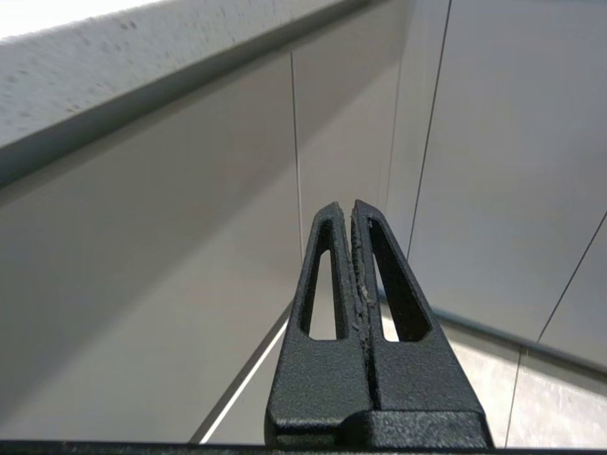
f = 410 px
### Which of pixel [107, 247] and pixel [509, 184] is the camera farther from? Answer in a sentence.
The more distant is pixel [509, 184].

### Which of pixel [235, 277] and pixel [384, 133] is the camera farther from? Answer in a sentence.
The more distant is pixel [384, 133].

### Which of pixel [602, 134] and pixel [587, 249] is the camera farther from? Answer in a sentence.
The more distant is pixel [587, 249].

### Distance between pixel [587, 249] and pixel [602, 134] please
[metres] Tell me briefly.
0.223 metres

